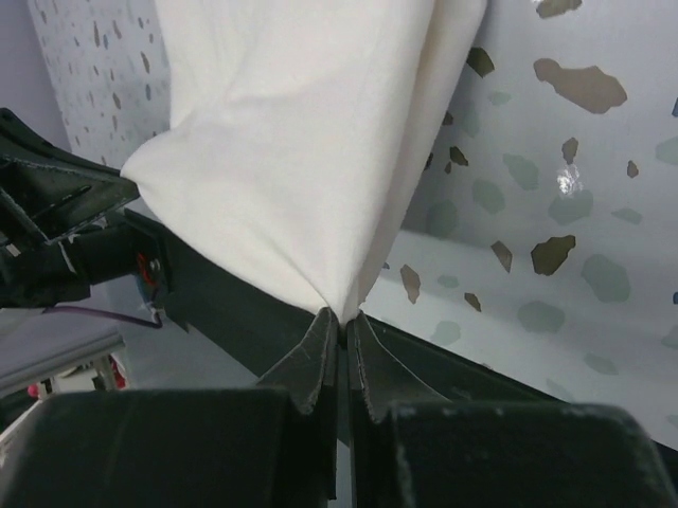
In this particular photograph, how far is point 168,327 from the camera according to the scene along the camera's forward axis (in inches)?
22.04

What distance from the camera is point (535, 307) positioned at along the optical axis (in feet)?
0.557

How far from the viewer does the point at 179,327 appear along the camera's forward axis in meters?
0.528

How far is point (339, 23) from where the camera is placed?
184mm

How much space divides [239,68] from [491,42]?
149 mm

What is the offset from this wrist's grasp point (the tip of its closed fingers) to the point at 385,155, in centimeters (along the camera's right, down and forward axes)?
(1.5, -5.5, -0.4)

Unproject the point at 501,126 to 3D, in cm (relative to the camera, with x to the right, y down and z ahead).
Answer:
(5.8, -5.1, 15.7)

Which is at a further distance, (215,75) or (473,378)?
(215,75)

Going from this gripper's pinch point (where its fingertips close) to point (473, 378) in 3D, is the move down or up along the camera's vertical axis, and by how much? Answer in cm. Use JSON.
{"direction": "down", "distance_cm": 4.0}

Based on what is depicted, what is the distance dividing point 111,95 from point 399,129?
439 millimetres

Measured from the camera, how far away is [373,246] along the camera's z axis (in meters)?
0.146

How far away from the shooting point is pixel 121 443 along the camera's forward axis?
1.21 inches

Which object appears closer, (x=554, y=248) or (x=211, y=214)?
(x=554, y=248)

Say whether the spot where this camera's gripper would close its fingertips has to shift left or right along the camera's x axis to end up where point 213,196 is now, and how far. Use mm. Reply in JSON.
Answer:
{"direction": "left", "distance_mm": 69}

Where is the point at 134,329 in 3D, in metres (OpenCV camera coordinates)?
(-0.373, 0.121, 0.723)

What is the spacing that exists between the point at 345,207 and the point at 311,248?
2.1 centimetres

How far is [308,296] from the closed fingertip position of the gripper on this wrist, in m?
0.015

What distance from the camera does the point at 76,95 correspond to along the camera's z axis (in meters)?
0.557

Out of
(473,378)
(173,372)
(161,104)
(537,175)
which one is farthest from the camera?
(173,372)

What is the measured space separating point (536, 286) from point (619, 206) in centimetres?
4.3

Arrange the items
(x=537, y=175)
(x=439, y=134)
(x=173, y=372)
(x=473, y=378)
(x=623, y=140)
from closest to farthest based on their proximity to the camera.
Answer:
(x=623, y=140) < (x=537, y=175) < (x=439, y=134) < (x=473, y=378) < (x=173, y=372)

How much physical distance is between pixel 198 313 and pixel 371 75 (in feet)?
1.219

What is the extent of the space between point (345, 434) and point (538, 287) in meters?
0.108

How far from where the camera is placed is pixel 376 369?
3.32 inches

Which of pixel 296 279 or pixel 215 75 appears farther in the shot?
pixel 215 75

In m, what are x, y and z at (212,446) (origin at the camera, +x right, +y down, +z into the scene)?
(-0.010, 0.014, 0.031)

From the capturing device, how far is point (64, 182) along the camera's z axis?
0.310m
